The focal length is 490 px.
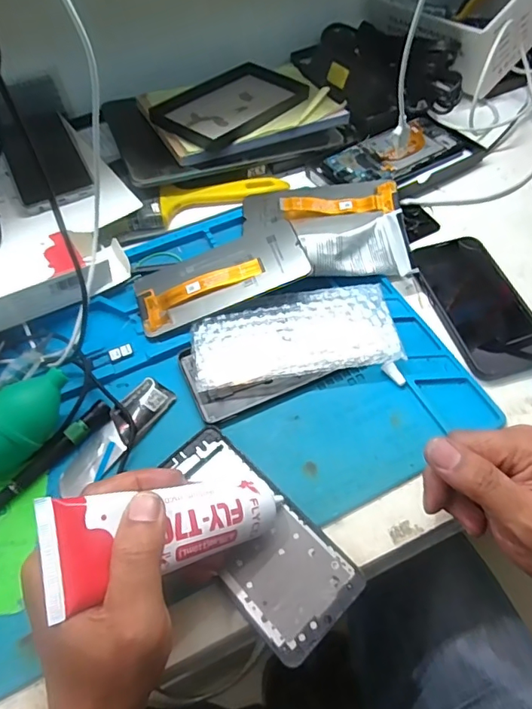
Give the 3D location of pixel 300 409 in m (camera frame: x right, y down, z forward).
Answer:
(0.028, 0.044, 0.395)

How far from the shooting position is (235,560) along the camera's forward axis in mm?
328

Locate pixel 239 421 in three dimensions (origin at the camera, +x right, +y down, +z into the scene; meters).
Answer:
(-0.021, 0.053, 0.389)

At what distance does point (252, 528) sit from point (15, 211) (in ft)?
1.273

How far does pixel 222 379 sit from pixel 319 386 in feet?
0.265

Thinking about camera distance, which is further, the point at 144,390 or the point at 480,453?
the point at 144,390

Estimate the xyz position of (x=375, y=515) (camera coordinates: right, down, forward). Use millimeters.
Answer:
(79, 116, 350)

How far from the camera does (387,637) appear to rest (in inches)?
19.99

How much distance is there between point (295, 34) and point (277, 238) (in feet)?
1.317

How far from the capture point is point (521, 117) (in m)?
0.608

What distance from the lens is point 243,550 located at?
0.331m

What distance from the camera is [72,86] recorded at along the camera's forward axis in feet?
1.881

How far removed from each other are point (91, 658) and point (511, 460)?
247 mm

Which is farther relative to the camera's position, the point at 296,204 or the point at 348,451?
the point at 296,204

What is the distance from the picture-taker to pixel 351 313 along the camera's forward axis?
425mm

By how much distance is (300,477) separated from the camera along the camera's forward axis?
36.3 centimetres

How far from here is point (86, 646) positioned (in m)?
0.229

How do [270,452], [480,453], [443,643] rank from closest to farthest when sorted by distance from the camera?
1. [480,453]
2. [270,452]
3. [443,643]

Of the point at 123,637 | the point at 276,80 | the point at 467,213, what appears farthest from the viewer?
the point at 276,80

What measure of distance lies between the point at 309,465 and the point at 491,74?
55.5 centimetres

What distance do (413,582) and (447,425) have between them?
213 mm

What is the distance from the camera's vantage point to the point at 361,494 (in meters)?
0.356
